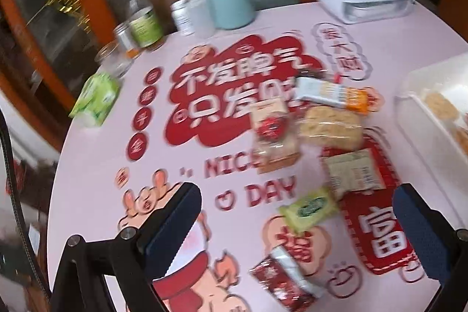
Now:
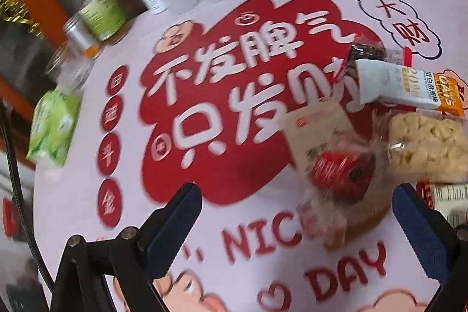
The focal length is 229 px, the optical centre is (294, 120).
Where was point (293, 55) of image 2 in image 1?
[267, 74]
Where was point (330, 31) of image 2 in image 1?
[293, 61]
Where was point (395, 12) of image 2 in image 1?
[343, 50]
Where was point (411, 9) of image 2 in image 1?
[357, 47]
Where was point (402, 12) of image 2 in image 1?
[349, 49]
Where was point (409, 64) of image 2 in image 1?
[337, 82]
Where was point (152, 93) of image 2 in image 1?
[178, 87]
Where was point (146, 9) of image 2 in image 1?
[177, 30]
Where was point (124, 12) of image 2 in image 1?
[162, 29]
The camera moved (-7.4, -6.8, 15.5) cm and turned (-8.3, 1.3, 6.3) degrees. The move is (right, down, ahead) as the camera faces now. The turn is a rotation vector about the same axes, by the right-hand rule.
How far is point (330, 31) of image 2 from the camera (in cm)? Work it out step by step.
In image 1: (293, 61)
Lens distortion: too large to triangulate
Depth by eye ≈ 27.2 cm
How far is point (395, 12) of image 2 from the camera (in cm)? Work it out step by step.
In image 1: (343, 50)
Lens distortion: too large to triangulate
Depth by eye ≈ 28.4 cm
